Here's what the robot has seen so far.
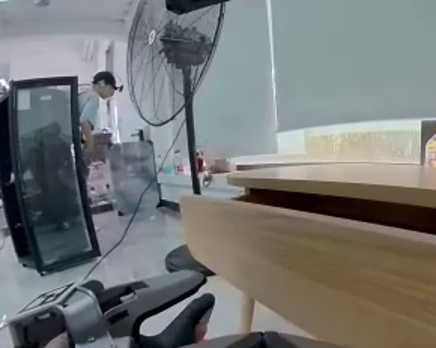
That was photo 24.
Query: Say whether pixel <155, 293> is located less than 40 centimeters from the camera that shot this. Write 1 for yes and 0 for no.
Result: 1
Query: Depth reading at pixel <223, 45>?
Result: around 173.1 centimeters
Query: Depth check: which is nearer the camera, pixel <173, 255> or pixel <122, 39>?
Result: pixel <173, 255>
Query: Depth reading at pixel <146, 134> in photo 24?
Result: around 294.0 centimeters
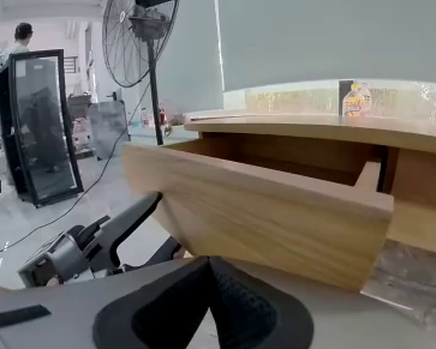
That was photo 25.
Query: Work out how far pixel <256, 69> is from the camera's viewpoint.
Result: around 103.3 centimeters
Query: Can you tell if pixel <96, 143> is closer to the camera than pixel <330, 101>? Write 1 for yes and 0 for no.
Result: 0
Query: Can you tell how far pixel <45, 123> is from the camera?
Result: around 89.2 centimeters
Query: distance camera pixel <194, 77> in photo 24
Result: around 107.2 centimeters
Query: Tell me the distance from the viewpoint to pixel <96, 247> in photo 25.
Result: around 14.6 centimeters
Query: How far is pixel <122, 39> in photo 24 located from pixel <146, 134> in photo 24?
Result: around 198.5 centimeters
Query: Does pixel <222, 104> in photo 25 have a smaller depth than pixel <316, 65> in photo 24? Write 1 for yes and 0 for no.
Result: 0
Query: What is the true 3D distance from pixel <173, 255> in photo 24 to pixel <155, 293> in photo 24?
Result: around 97.6 centimeters
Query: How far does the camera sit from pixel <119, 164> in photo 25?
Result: around 196.7 centimeters
